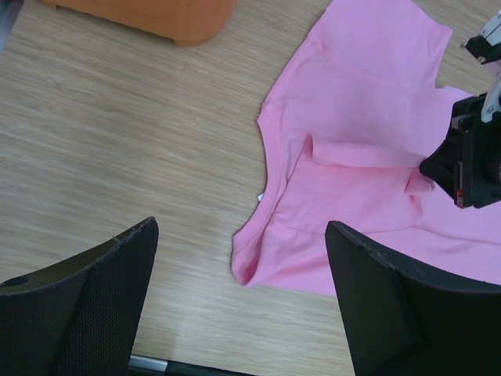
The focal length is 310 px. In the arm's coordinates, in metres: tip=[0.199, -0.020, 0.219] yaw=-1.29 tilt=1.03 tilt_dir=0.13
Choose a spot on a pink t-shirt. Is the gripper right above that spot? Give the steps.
Pink t-shirt: pixel (355, 113)
Spot straight below the gripper: (201, 229)
Offset right in the image ~ 0.204 m
Offset up in the image ~ 0.156 m
Image right, in the arm's axes = (cos(yaw), sin(yaw)) = (cos(-1.29), sin(-1.29)) = (0.277, -0.961)
Image up, in the arm's axes = (-sin(yaw), cos(yaw)) = (0.961, 0.277)
Move = offset right * image right + offset up * image up = 0.204 * (0.277, -0.961) + 0.156 * (0.961, 0.277) = (0.206, -0.153) m
New position = tip + move = (0.199, -0.020) + (0.206, -0.153) = (0.405, -0.173) m
Length of the move = sqrt(0.206**2 + (-0.153)**2) = 0.257 m
Lined up (within 0.02 m)? 0.257 >= 0.02, so no
